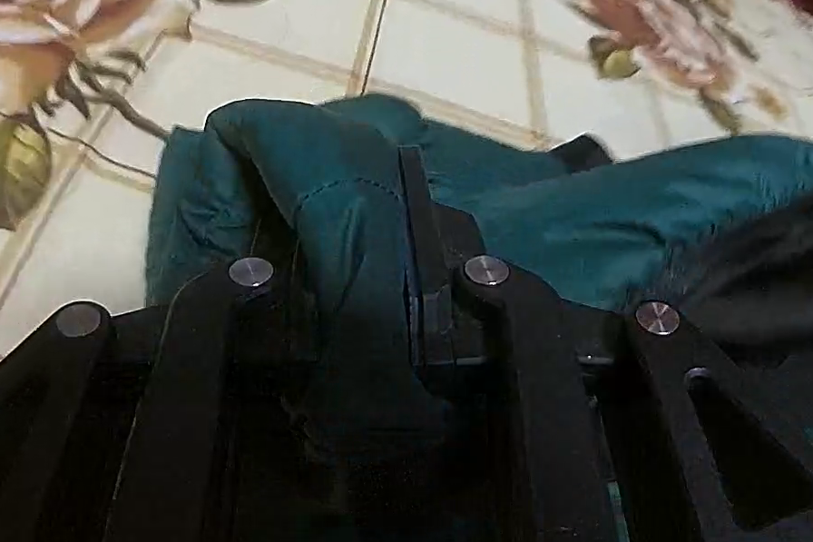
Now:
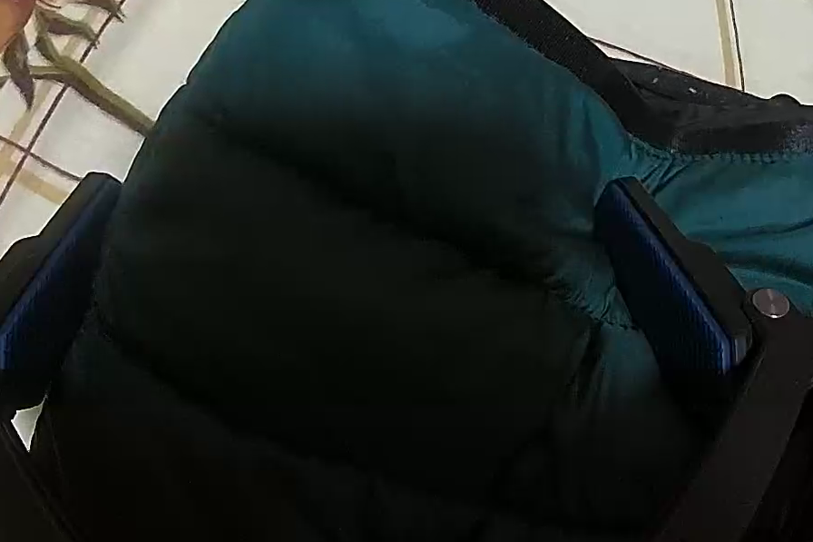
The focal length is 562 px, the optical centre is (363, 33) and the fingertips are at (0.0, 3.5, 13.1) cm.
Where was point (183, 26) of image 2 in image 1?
[185, 79]
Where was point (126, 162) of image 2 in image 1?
[156, 160]
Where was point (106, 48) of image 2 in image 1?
[136, 88]
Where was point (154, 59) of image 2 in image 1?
[168, 99]
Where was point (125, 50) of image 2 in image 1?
[148, 91]
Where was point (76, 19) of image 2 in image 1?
[114, 67]
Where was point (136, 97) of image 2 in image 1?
[159, 121]
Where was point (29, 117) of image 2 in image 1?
[88, 125]
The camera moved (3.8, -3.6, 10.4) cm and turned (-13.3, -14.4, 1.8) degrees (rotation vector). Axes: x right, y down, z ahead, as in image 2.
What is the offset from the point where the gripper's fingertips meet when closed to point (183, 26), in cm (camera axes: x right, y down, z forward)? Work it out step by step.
Same point in image 1: (185, 79)
Lens distortion: small
Corrected for the turn = (185, 79) rotated by (13.3, 14.4, -1.8) degrees = (331, -49)
Parallax in x = 331 - 183 = 148 px
Pixels from centre = 331 - 363 = -32 px
Depth = (focal length * move right - pixels from centre * move ahead) / parallax = (562 * 3.8 - (-32) * 10.4) / 148 = (2135.6 - (-332.8)) / 148 = 2468.4 / 148 = 16.7 cm
Right of the camera ~ -5.5 cm
Down from the camera ~ -0.2 cm
Offset = (right, down, depth) - fingertips = (-5.5, -0.2, 16.7) - (0.0, 3.5, 13.1) = (-5.5, -3.7, 3.6) cm
Would closing now pinch that exact spot? no
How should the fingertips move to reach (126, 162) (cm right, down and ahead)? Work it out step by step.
Same point in image 1: (156, 160)
Lens distortion: noticeable, but triangulation still works here
Corrected for the turn = (156, 160) rotated by (13.3, 14.4, -1.8) degrees = (311, 27)
Parallax in x = 311 - 126 = 185 px
Pixels from centre = 311 - 363 = -52 px
Depth = (focal length * move right - pixels from centre * move ahead) / parallax = (562 * 3.8 - (-52) * 10.4) / 185 = (2135.6 - (-540.8)) / 185 = 2676.4 / 185 = 14.5 cm
Right of the camera ~ -6.6 cm
Down from the camera ~ 3.6 cm
Offset = (right, down, depth) - fingertips = (-6.6, 3.6, 14.5) - (0.0, 3.5, 13.1) = (-6.6, 0.1, 1.4) cm
Would closing now pinch that exact spot? no
